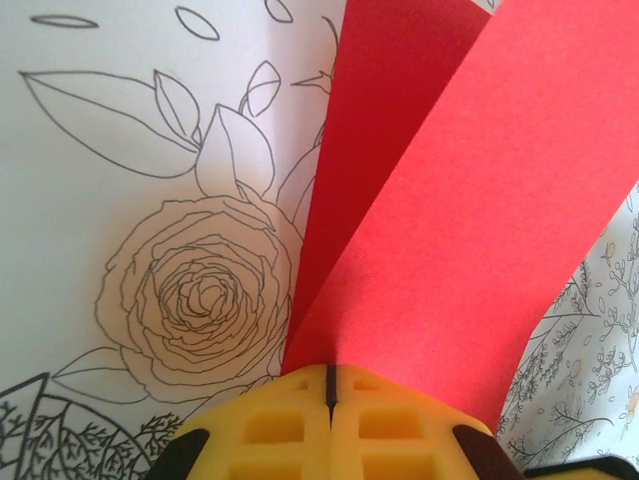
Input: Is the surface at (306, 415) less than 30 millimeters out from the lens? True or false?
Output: false
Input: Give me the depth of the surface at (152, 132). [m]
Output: 0.064 meters
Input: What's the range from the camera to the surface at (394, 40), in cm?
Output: 8.3 centimeters
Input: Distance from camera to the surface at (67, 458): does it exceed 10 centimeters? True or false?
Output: false
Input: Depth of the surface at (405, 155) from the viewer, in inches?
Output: 3.5 inches
